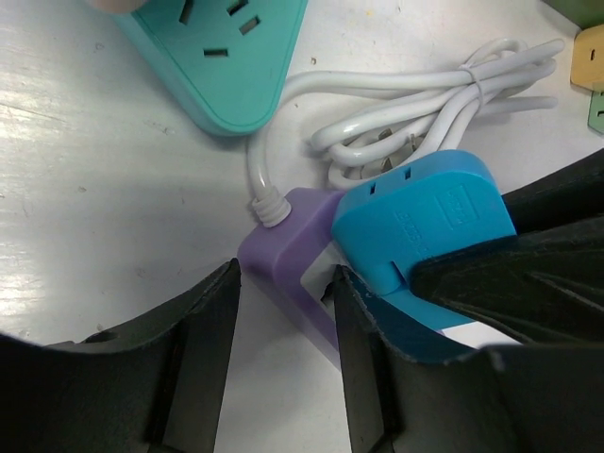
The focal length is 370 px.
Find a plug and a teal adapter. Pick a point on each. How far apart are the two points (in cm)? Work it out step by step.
Plug: pixel (588, 54), depth: about 28.9 cm
Teal adapter: pixel (219, 52), depth: about 11.4 cm
Difference in the image plane: about 26.6 cm
Depth difference = 28.9 - 11.4 = 17.5 cm
Distance = sqrt(difference in the image plane^2 + depth difference^2) = sqrt(26.6^2 + 17.5^2) = 31.8 cm
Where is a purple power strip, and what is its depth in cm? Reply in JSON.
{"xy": [290, 259], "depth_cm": 13.8}
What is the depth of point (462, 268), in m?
0.12
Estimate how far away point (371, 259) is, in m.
0.14
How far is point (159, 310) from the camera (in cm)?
9.4
